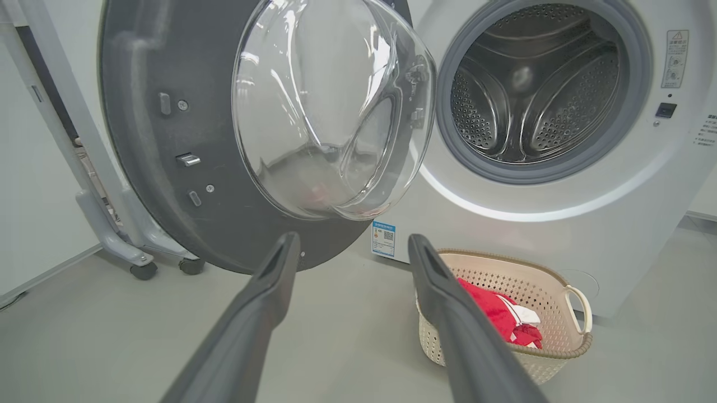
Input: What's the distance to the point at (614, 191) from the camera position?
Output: 0.453 m
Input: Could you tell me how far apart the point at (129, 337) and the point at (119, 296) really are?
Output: 0.104 m
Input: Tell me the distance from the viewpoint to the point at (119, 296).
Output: 0.515 m
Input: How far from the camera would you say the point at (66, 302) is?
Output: 0.480 m
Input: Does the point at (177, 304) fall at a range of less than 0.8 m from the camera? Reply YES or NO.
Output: YES
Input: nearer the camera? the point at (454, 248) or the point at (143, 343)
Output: the point at (143, 343)
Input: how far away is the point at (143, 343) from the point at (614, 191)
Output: 0.846 m
